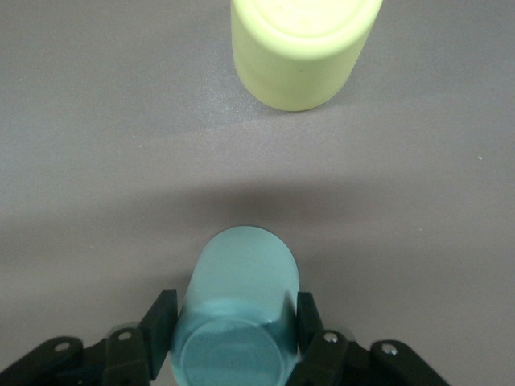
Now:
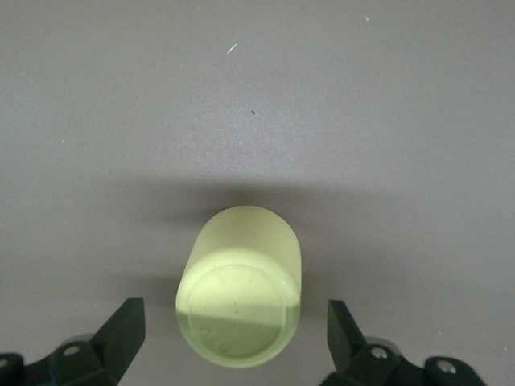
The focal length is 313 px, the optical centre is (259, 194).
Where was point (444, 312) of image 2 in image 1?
out of view
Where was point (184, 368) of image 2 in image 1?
[252, 194]
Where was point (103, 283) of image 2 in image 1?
[143, 118]
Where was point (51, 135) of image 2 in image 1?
out of view
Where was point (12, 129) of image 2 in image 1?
out of view
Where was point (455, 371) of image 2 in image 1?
on the gripper
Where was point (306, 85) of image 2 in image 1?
out of view
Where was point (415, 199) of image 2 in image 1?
out of view
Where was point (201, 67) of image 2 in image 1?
out of view
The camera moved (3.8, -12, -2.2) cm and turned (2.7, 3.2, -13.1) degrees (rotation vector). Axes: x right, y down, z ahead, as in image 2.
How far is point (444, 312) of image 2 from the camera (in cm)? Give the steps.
Match in image 1: out of view, so can't triangulate
Estimated depth ≈ 22.1 cm
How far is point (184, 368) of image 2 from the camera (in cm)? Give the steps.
Match in image 1: (252, 194)
Lens distortion: small
Without the rotation = (252, 194) rotated by (-2.7, -3.2, 13.1) degrees = (233, 205)
Shift in y = 205 - 368 = -163 px
Pixels from centre = 205 - 194 = 11 px
Depth = (focal length * move down - pixels from centre * move ahead) / shift = (313 * (-12) - 11 * (-2.2)) / (-163) = (-3756 - (-24.2)) / (-163) = -3731.8 / (-163) = 22.9 cm
